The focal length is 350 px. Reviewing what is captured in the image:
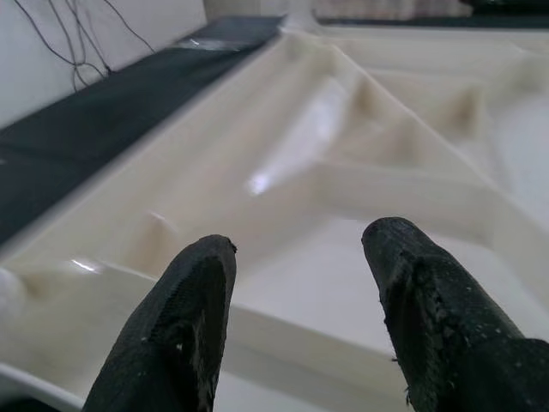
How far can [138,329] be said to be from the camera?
0.210 ft

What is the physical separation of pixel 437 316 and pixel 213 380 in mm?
49

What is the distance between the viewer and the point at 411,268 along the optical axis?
0.072 meters

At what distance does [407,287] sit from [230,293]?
4.8 centimetres

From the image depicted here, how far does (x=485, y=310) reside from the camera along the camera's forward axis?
6.1cm

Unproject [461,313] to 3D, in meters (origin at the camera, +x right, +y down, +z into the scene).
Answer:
(0.032, 0.020, 0.060)

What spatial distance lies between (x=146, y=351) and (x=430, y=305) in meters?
0.053

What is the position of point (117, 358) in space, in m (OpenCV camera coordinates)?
(-0.029, 0.028, 0.061)

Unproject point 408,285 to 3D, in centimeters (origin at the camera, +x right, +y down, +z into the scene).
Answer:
(2.8, 1.8, 7.3)

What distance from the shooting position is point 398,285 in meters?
0.076

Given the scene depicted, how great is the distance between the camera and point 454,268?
6.9 cm

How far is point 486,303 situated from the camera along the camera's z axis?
62 millimetres

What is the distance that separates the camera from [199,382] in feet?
0.213

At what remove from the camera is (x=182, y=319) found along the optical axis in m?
0.064

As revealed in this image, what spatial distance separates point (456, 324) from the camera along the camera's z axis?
0.195 ft
